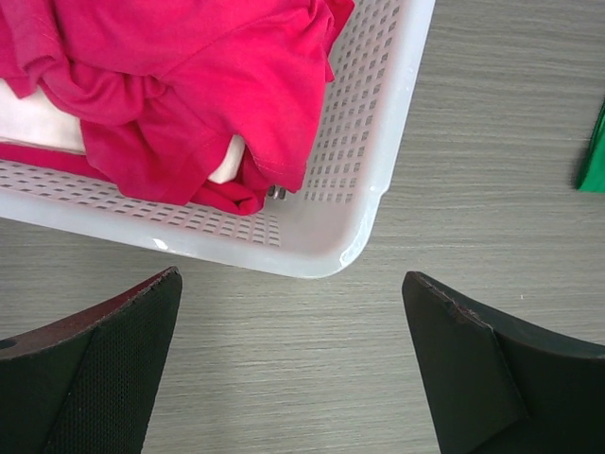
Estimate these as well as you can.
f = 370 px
Operator: Does the green cloth seen at (591, 177) lie closer than 30 inches to the tips of the claw?
Robot: Yes.
